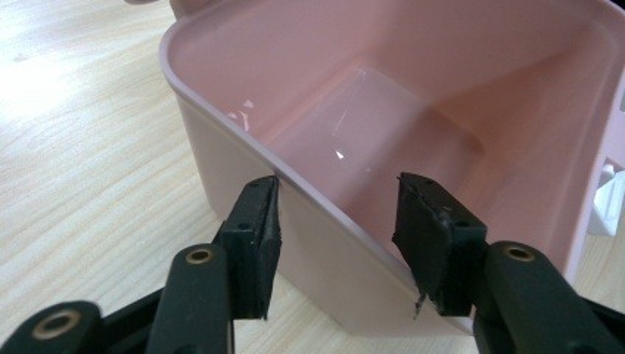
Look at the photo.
<question>From this vantage point, how far off is the pink box at [325, 214]? Answer in a sentence.</question>
<answer>That's 96 mm.</answer>
<question>I want to know how far the spot at pixel [482, 273] is from the camera. Tell me briefly.</question>
<answer>Roughly 67 mm.</answer>
<question>Camera-to-spot at pixel [560, 49] range? Tell me briefly.</question>
<answer>Looks like 204 mm.</answer>
<question>What's the depth to the spot at pixel [58, 68]? Tell me briefly.</question>
<answer>257 mm, roughly.</answer>
<question>dist the spot at pixel [482, 273] to the pink box at [325, 214]? Answer in a sentence.</question>
<answer>It's about 44 mm.</answer>
<question>Which is closest to the camera between the spot at pixel [182, 272] and the spot at pixel [316, 230]? Answer in a sentence.</question>
<answer>The nearer one is the spot at pixel [182, 272].</answer>
